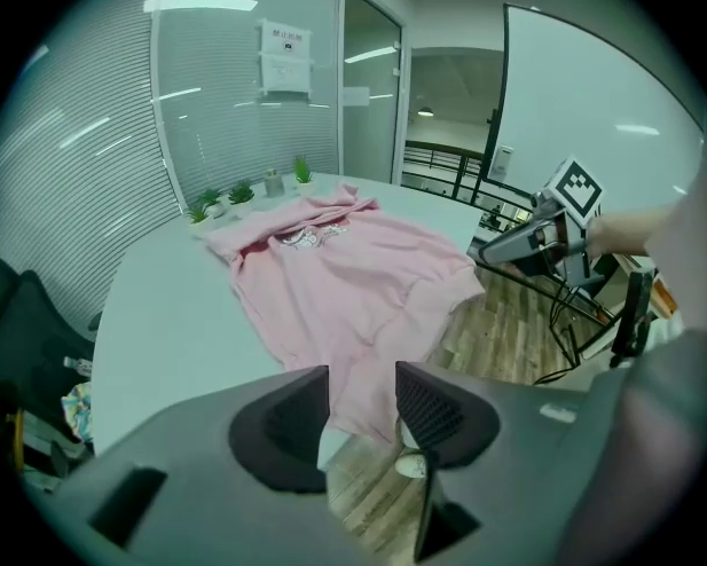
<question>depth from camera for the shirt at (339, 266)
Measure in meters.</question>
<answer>roughly 0.223 m</answer>
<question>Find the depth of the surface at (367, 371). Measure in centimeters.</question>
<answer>roughly 13.8 cm</answer>
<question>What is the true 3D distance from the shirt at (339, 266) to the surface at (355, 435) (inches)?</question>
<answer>roughly 7.2 in</answer>
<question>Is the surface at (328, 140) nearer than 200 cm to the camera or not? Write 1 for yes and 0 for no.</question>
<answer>1</answer>
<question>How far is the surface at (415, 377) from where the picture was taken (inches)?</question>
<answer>roughly 3.0 in</answer>
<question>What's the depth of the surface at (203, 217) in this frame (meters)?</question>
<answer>roughly 0.337 m</answer>
